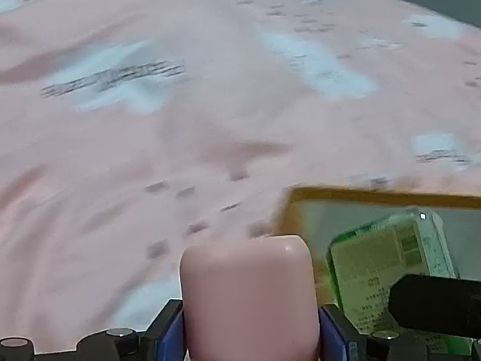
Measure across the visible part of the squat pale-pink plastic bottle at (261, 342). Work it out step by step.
Actual span ≈ 3.5 cm
Edge pixels: (189, 350), (319, 336)
Span in the image = √((319 − 189)² + (350 − 336)²) = 131 px
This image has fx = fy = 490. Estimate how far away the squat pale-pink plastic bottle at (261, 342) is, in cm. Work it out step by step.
Distance from the camera = focal length × actual span ÷ span in the image = 490 × 3.5 ÷ 131 = 13.1 cm
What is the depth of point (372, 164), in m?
0.626
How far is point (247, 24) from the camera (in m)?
0.688
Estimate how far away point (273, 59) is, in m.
0.649
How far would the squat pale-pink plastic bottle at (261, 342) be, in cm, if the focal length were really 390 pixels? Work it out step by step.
Distance from the camera = focal length × actual span ÷ span in the image = 390 × 3.5 ÷ 131 = 10.4 cm
